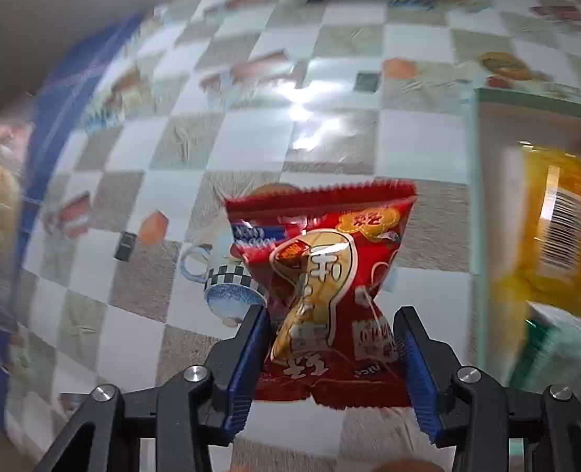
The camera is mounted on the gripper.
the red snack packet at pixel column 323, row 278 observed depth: 0.092 meters
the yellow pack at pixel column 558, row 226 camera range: 0.123 meters
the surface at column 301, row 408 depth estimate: 0.172 meters
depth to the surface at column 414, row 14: 0.258 meters
